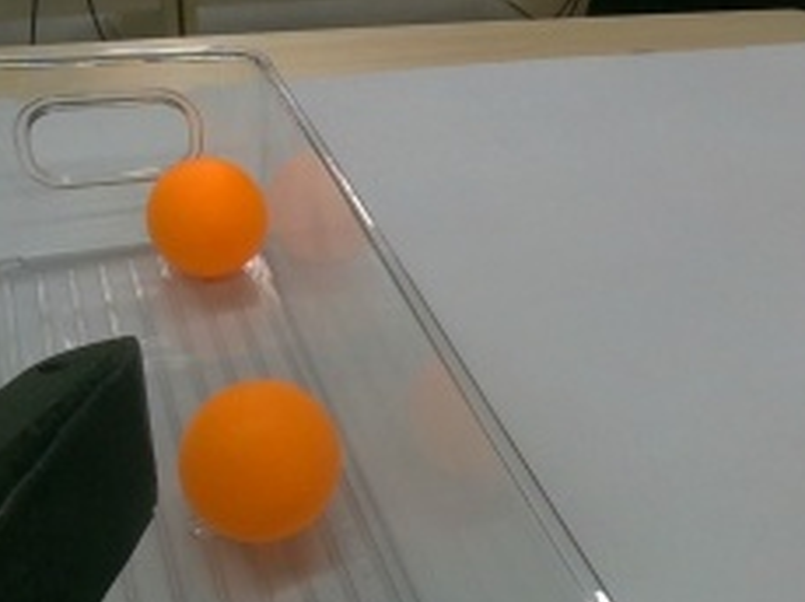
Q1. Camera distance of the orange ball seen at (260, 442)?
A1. 180 millimeters

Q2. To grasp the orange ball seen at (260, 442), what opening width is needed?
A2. 39 millimeters

